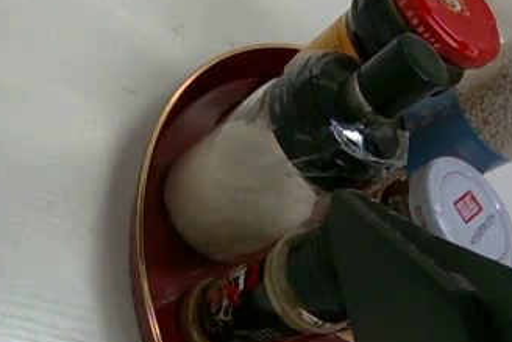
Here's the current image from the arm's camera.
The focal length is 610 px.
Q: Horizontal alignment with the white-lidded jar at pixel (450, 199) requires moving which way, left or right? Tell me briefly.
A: Should be right.
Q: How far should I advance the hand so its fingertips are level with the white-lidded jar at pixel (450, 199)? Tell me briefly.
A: 72 millimeters in the pointing direction.
